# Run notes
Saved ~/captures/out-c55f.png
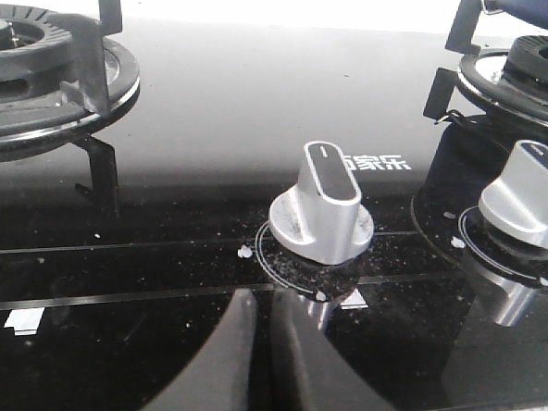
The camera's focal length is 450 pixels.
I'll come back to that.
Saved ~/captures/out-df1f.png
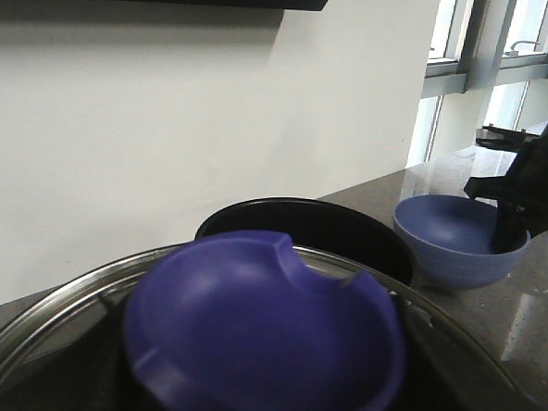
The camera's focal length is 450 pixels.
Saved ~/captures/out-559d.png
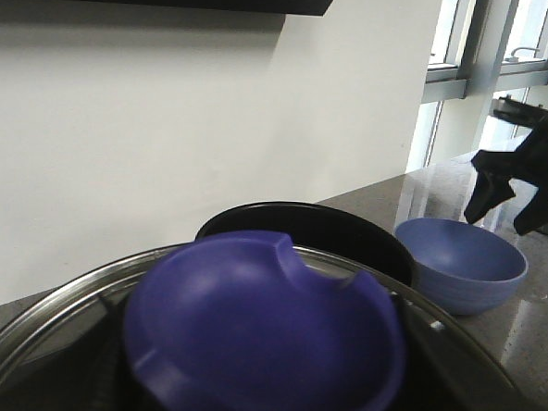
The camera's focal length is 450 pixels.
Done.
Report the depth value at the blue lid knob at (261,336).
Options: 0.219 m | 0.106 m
0.106 m

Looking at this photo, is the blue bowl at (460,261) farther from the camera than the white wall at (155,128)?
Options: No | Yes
Yes

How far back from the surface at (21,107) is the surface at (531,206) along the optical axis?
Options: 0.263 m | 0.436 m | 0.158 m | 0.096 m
0.096 m

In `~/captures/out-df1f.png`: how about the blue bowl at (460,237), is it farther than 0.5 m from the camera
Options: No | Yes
Yes

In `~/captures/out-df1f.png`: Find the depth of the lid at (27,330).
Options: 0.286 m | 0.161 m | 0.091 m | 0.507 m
0.161 m

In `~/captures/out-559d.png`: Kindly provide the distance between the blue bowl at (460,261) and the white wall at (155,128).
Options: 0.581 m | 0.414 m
0.414 m

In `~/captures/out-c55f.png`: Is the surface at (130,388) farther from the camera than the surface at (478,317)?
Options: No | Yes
No

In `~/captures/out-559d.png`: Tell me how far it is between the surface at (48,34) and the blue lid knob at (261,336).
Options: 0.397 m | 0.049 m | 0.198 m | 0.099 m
0.397 m

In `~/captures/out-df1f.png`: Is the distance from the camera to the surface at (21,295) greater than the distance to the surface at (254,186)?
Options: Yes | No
No

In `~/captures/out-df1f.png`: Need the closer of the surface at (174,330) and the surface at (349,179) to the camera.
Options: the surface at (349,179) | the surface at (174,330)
the surface at (174,330)

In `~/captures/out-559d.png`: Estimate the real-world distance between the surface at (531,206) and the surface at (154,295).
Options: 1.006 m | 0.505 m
0.505 m

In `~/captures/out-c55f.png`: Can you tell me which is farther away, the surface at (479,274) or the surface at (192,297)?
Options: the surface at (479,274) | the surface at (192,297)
the surface at (479,274)

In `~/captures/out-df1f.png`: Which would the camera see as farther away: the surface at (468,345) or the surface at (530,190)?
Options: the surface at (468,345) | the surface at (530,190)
the surface at (530,190)

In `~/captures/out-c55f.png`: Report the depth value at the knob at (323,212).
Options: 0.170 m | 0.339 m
0.170 m

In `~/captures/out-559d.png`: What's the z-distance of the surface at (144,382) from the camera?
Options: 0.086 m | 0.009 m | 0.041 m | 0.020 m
0.086 m

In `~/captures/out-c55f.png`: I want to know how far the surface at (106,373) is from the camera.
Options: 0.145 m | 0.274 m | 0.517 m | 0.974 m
0.145 m

